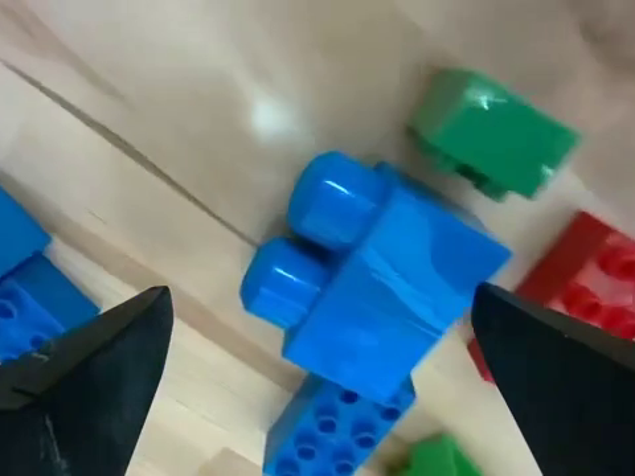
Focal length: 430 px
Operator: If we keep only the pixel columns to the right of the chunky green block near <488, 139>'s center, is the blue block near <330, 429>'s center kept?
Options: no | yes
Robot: no
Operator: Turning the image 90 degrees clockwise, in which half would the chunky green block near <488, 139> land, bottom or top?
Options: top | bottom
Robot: bottom
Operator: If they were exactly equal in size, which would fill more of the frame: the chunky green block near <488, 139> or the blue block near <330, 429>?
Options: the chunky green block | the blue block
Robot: the chunky green block
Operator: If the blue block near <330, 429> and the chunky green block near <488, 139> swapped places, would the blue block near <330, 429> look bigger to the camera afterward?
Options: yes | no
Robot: yes
